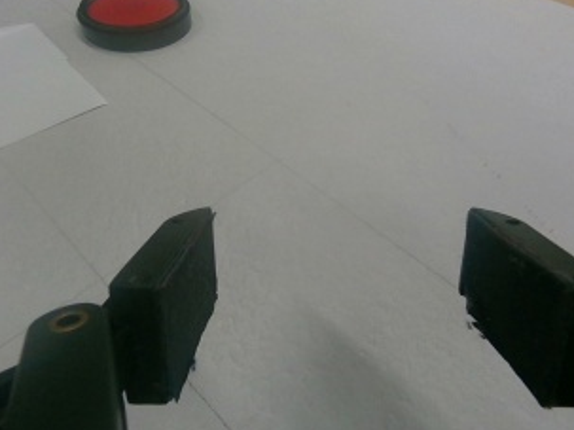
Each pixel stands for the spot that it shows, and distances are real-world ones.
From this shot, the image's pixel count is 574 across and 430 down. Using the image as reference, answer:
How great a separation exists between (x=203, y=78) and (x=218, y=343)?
0.517ft

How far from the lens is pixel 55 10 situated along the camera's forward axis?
28.2 cm

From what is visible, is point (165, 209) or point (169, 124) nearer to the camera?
point (165, 209)

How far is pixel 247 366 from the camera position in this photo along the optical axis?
136mm

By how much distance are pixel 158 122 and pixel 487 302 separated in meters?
0.179

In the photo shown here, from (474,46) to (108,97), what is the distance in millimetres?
232

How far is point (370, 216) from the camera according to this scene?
0.580 feet

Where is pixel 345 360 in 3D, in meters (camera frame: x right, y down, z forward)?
(0.020, 0.049, 0.138)

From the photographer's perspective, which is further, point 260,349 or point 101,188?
point 101,188

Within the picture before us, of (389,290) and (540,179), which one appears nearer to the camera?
(389,290)

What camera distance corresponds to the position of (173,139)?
8.06 inches

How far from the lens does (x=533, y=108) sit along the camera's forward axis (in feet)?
0.752

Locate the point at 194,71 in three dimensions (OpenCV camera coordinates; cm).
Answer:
(-5.4, -8.4, 24.3)

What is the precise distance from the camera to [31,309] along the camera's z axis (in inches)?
5.78

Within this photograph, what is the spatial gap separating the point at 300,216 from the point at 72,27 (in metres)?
0.210

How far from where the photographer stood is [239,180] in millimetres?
188

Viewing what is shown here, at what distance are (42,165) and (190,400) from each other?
13.0 cm

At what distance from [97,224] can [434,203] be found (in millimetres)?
144

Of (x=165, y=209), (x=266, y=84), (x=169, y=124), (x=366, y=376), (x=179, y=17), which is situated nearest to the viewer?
(x=366, y=376)

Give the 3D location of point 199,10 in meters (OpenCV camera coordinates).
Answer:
(-0.061, -0.143, 0.289)

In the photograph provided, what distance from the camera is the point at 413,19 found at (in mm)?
291

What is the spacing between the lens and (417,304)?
5.96 inches

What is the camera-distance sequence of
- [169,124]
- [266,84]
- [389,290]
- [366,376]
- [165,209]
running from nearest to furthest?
[366,376]
[389,290]
[165,209]
[169,124]
[266,84]
